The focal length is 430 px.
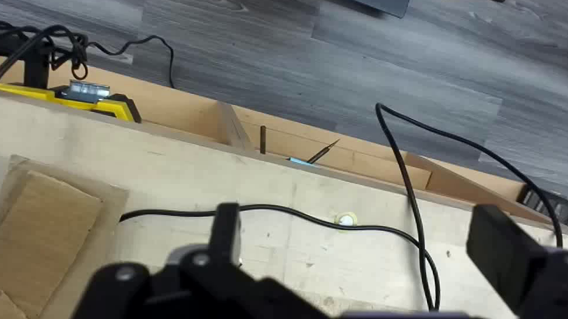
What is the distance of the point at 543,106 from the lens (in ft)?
5.419

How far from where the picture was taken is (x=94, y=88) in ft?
2.071

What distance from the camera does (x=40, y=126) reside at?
39.5 centimetres

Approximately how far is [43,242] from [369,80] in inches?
49.91

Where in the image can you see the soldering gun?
[300, 162]

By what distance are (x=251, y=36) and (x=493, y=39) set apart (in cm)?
86.3

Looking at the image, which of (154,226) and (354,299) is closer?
(154,226)

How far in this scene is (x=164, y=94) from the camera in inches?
47.38

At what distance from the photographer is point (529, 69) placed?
5.263ft

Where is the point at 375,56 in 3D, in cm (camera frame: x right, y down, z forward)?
(31.0, -34.9, 147.5)

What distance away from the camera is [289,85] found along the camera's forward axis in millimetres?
1439

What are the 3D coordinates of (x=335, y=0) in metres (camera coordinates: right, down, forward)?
(0.164, -0.511, 1.403)

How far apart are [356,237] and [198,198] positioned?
18.3 cm

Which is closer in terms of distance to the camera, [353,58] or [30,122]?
[30,122]

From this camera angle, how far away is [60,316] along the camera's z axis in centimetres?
41.4

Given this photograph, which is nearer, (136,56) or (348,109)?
(136,56)

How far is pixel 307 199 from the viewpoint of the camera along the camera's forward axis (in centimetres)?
46.1

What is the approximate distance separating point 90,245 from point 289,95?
1.104 meters
